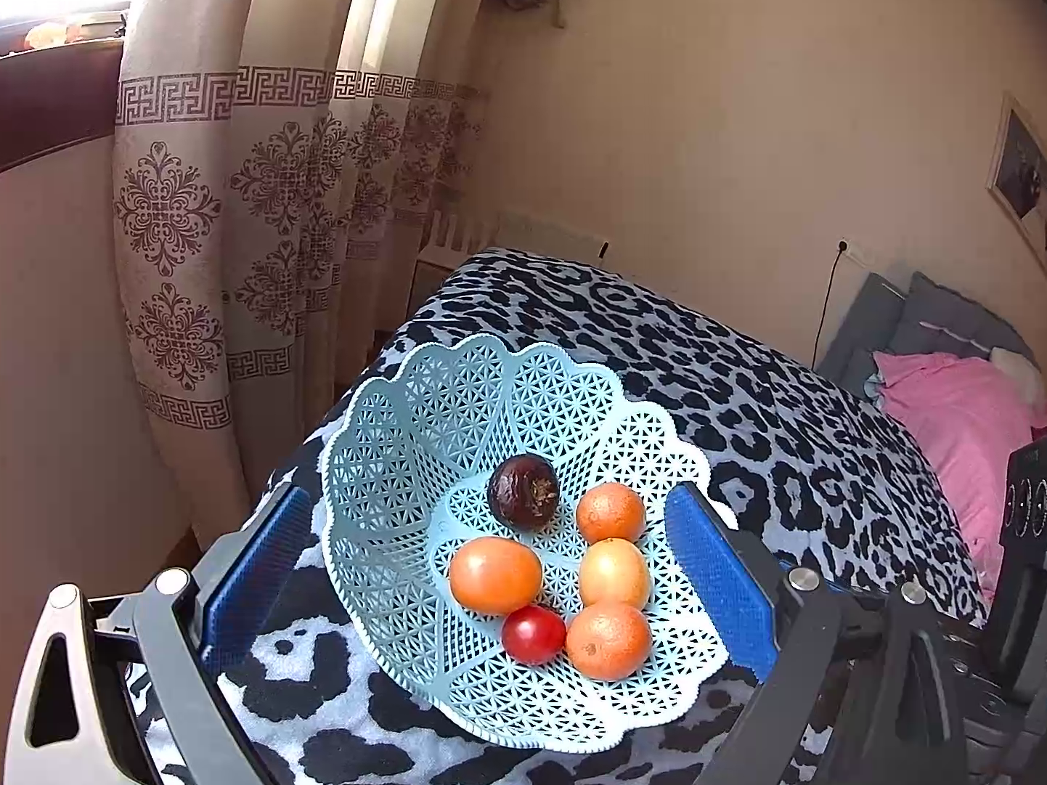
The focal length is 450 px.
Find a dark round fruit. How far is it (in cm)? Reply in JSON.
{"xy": [523, 488], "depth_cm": 21.8}
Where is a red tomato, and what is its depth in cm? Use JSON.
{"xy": [534, 632], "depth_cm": 17.0}
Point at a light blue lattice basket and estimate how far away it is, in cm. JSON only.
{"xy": [409, 462], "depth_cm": 22.5}
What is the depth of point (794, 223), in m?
1.362
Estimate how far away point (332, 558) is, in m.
0.136
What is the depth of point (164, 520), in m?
0.597
